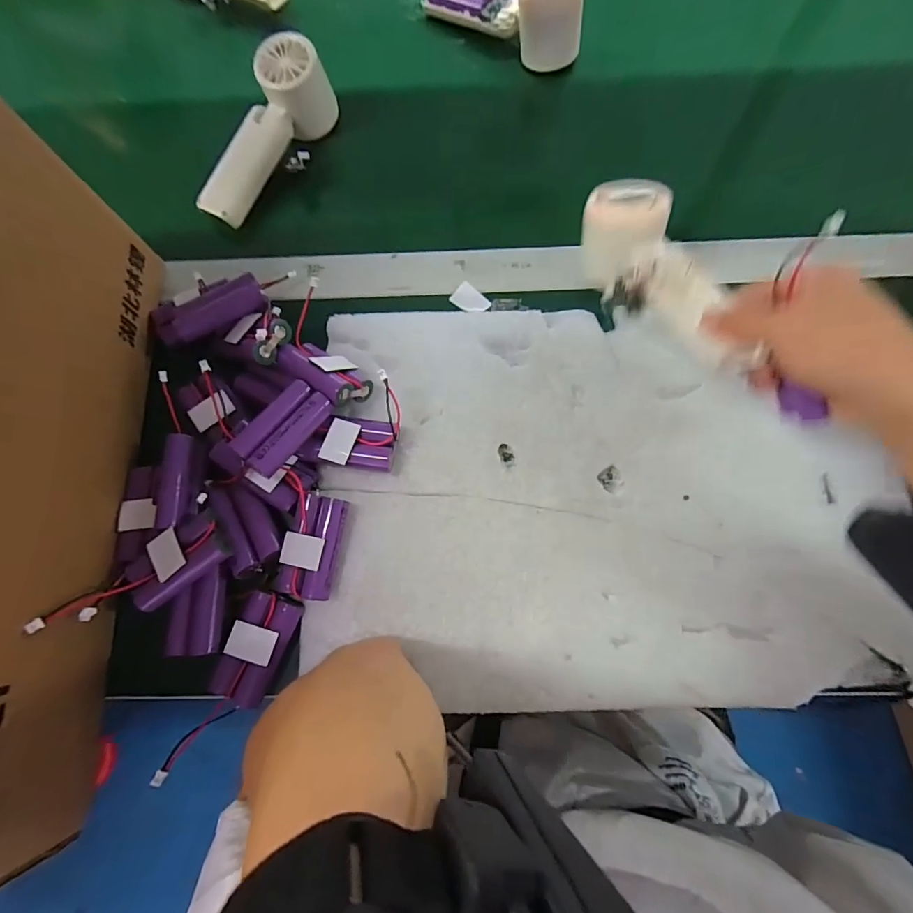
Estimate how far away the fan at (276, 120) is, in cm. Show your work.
Edges: (309, 40), (233, 229)
Actual size ≈ 17.5 cm
Size in the image = √((309 - 233)² + (229 - 40)²) = 204 px
Focal length ≈ 460 px
Distance = focal length × actual size / size in the image = 460 × 17.5 / 204 = 39.5 cm
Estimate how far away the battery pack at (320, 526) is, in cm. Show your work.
Edges: (325, 496), (299, 599)
Actual size ≈ 7.1 cm
Size in the image = √((325 - 299)² + (599 - 496)²) = 106 px
Distance = focal length × actual size / size in the image = 460 × 7.1 / 106 = 30.8 cm
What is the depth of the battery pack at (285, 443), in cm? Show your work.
Edges: (226, 472), (322, 394)
Actual size ≈ 8.3 cm
Size in the image = √((322 - 226)² + (472 - 394)²) = 124 px
Distance = focal length × actual size / size in the image = 460 × 8.3 / 124 = 30.8 cm
